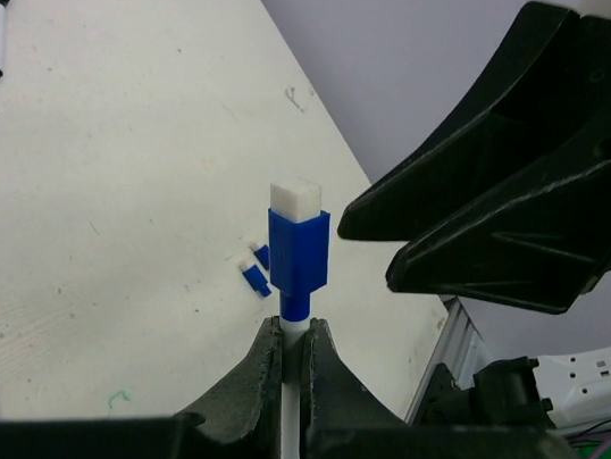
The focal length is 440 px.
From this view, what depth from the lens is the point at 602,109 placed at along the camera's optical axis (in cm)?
13.8

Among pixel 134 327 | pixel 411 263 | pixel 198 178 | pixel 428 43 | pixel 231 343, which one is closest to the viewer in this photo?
pixel 411 263

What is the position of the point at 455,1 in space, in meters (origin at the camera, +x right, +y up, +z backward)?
(0.230, 0.348, -0.676)

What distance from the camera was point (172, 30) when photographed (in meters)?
0.535

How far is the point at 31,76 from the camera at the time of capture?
362 mm

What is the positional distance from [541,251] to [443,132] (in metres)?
0.055

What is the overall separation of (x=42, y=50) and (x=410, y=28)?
541 mm

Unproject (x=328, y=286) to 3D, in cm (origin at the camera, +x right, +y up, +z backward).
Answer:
(2.8, -6.9, -53.1)

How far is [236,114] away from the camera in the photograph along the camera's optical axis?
0.555 metres

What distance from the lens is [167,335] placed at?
343mm

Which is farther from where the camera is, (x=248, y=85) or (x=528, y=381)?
(x=248, y=85)

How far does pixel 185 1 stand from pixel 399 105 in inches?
14.41

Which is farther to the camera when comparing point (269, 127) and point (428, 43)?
point (428, 43)

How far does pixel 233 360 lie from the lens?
37.9 cm

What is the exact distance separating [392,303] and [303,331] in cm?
52.4

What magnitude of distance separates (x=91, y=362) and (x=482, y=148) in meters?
0.271

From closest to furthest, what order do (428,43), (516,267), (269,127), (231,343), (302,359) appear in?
(302,359) → (516,267) → (231,343) → (269,127) → (428,43)

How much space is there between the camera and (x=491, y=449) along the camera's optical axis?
31 mm

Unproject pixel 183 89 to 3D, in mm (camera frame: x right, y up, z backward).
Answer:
(-134, 154, -500)

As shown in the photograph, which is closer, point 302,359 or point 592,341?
point 302,359

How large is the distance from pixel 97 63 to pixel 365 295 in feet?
1.301

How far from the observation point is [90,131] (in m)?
0.380

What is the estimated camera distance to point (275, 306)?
1.468 ft
